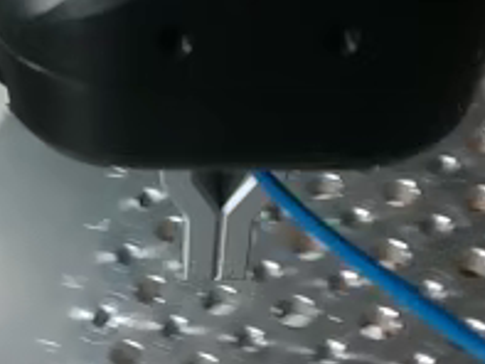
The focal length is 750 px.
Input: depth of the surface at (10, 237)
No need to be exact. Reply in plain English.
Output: It's 22 centimetres away.
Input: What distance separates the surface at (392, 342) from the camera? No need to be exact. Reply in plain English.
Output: Looks like 18 centimetres.
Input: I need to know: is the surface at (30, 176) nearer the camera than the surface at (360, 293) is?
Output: No
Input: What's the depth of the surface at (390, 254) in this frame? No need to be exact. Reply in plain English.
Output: 20 centimetres from the camera.
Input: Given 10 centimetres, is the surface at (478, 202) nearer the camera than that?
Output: No
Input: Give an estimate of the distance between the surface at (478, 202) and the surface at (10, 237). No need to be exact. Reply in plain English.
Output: Close to 13 centimetres.
